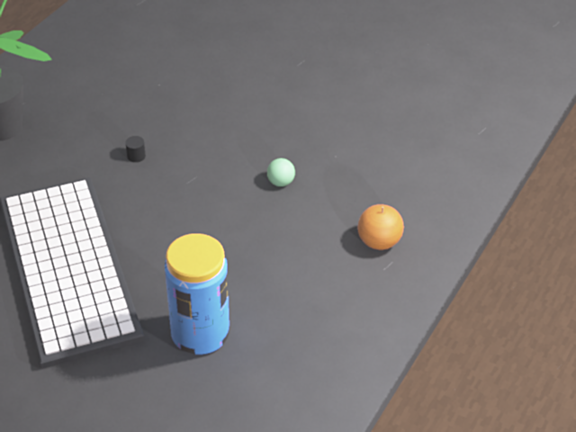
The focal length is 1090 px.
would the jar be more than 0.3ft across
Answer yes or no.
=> no
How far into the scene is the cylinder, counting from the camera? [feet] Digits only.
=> 5.2
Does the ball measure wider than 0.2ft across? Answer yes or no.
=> no
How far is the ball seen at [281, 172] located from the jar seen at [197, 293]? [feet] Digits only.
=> 1.1
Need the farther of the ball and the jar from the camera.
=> ball
